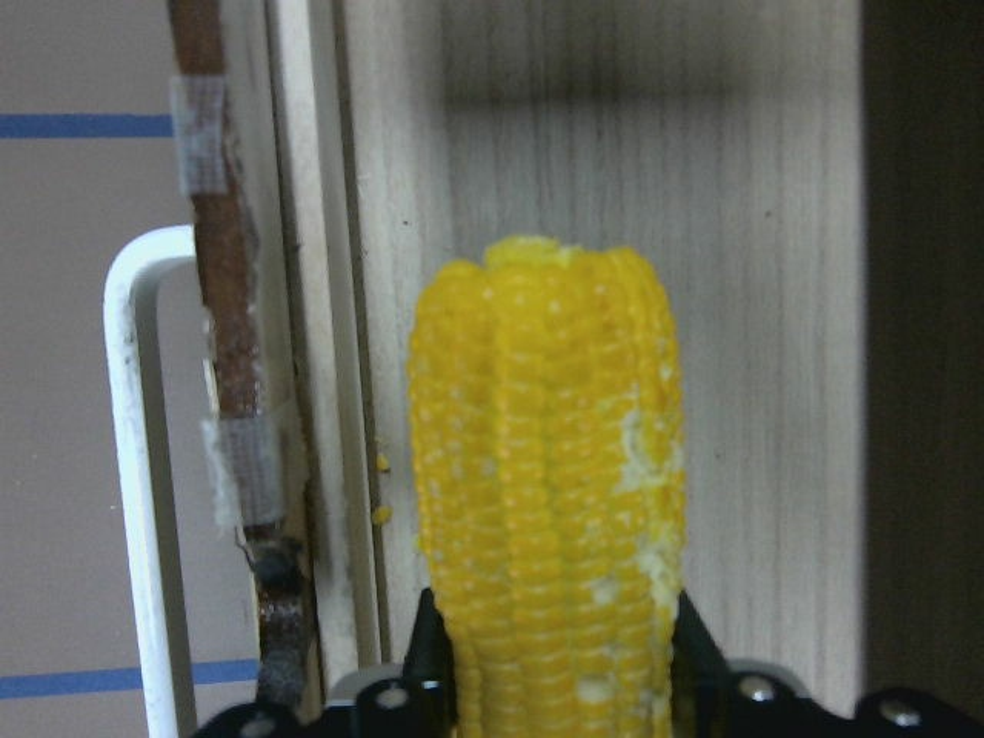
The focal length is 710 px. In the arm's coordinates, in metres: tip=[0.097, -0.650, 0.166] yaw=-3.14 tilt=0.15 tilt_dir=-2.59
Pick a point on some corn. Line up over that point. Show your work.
Corn: pixel (548, 415)
Going straight down, the gripper lands at: (551, 627)
Gap right in the image ≈ -0.006 m
Gap up in the image ≈ 0.051 m
Image right, in the arm's axes = (cos(yaw), sin(yaw)) = (cos(-3.14), sin(-3.14)) = (-1.000, -0.002)
Image up, in the arm's axes = (-sin(yaw), cos(yaw)) = (0.002, -1.000)
Move = gap right · image right + gap up · image up = -0.006 · (-1.000, -0.002) + 0.051 · (0.002, -1.000) = (0.006, -0.051) m
Goal = tip + move = (0.097, -0.650) + (0.006, -0.051) = (0.103, -0.701) m
Distance to move = √(0.006² + (-0.051)²) = 0.051 m
Lined up before the move (within 0.02 m)? 0.051 ≥ 0.02, so no
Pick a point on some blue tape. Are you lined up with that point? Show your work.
Blue tape: pixel (59, 123)
Going straight down, the gripper lands at: (551, 627)
Gap right in the image ≈ -0.173 m
Gap up in the image ≈ 0.160 m
Image right, in the arm's axes = (cos(yaw), sin(yaw)) = (cos(-3.14), sin(-3.14)) = (-1.000, -0.002)
Image up, in the arm's axes = (-sin(yaw), cos(yaw)) = (0.002, -1.000)
Move = gap right · image right + gap up · image up = -0.173 · (-1.000, -0.002) + 0.160 · (0.002, -1.000) = (0.173, -0.160) m
Goal = tip + move = (0.097, -0.650) + (0.173, -0.160) = (0.270, -0.810) m
Distance to move = √(0.173² + (-0.160)²) = 0.236 m
Lined up (within 0.02 m)? 0.236 ≥ 0.02, so no
